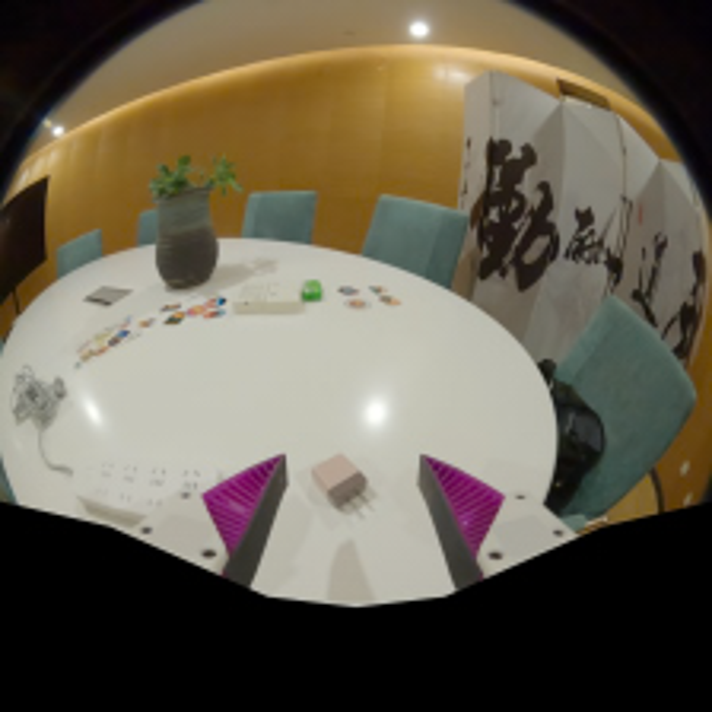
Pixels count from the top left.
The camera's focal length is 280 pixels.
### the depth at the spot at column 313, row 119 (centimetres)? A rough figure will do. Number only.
191

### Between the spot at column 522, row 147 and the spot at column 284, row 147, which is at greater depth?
spot at column 284, row 147

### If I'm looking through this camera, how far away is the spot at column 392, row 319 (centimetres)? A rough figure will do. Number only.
59

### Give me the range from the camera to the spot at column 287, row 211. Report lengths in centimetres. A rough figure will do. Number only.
141

